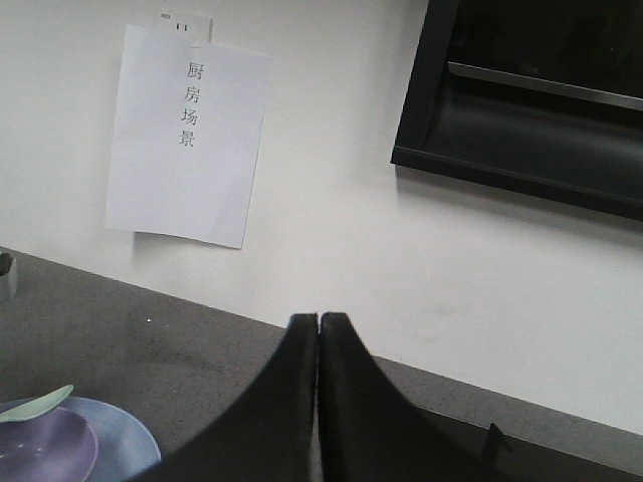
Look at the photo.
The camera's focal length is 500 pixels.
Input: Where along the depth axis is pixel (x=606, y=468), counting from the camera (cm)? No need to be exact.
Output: 60 centimeters
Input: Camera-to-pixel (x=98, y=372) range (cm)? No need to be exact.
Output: 61 centimeters
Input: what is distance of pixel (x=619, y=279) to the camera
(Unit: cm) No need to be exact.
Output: 64 centimeters
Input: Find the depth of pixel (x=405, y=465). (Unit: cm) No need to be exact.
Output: 6 centimeters
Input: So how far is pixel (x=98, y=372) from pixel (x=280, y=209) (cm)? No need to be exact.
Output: 32 centimeters
